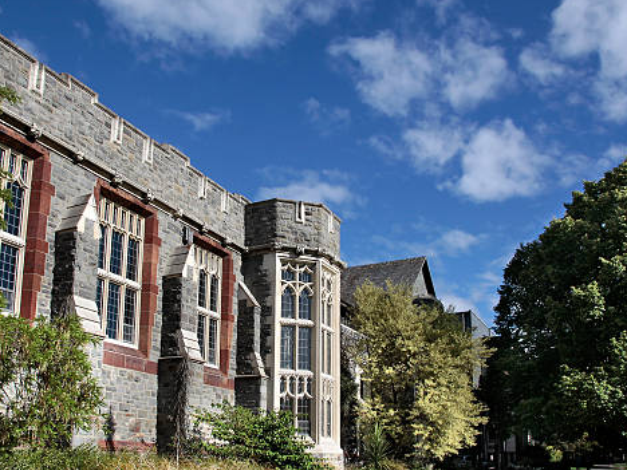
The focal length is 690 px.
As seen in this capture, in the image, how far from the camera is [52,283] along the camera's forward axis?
12849 millimetres

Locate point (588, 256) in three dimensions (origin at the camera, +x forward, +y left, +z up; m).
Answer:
(26.77, -10.70, -0.84)

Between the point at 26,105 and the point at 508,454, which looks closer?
the point at 26,105

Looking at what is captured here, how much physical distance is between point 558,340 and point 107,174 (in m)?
19.9

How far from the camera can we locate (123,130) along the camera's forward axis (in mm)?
15498

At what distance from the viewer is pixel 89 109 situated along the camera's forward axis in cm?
1440

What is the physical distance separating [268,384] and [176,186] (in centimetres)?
592

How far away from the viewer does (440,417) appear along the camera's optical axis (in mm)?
24604

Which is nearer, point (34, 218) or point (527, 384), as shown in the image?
point (34, 218)

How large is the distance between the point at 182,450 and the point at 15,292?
499 cm

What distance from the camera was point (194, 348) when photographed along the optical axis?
51.9 feet

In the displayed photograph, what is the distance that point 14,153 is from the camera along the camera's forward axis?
12.6 m

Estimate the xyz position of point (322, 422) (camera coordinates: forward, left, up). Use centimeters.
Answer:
(1944, -25, -533)

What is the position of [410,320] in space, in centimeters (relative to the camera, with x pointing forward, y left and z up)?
(2579, -365, -322)

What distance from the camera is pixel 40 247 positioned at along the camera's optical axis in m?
12.6

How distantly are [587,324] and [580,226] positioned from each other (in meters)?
3.99

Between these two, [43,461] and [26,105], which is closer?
[43,461]

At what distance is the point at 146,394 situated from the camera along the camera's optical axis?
49.3 feet

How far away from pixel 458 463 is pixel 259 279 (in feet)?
61.4

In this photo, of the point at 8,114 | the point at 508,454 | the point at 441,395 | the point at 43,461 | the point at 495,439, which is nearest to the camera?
the point at 43,461

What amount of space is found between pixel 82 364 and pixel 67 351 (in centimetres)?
27

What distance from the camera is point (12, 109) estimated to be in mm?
12320

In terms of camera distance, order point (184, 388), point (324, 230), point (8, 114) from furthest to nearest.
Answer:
point (324, 230) > point (184, 388) > point (8, 114)
